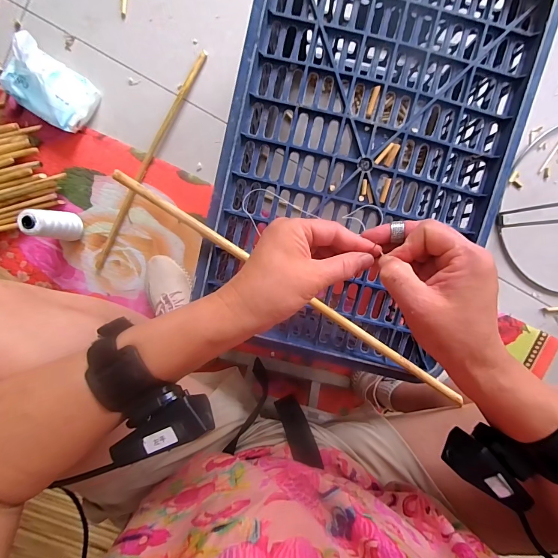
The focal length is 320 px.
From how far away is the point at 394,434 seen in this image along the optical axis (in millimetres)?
404

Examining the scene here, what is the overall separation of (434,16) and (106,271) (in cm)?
67.7

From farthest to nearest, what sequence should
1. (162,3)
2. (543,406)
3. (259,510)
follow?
(162,3) → (259,510) → (543,406)

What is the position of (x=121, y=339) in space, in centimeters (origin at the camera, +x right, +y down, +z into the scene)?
(-11.1, 4.3, 22.4)

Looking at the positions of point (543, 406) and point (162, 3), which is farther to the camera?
point (162, 3)

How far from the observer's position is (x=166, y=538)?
235 millimetres

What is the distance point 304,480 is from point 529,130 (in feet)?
2.48

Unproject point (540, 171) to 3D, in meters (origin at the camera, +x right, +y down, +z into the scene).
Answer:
(0.526, -0.217, 0.627)

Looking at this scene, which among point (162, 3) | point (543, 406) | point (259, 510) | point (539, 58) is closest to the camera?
point (543, 406)

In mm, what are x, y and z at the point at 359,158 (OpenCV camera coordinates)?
(93, -139, 366)

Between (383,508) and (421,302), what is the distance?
0.653 feet

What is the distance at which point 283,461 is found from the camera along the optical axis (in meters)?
0.33

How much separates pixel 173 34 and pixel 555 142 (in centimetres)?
77.8

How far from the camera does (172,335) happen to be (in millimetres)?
220

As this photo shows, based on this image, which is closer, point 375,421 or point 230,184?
point 230,184

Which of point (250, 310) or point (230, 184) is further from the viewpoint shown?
point (230, 184)

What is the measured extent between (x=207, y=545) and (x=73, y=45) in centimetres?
83.0

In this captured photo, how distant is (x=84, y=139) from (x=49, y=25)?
214mm

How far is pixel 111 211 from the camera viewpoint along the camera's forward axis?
0.65 metres

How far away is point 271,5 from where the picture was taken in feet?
1.19

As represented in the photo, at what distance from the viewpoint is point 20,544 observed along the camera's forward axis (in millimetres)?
683

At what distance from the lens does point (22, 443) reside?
198mm

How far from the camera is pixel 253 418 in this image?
43.8 cm
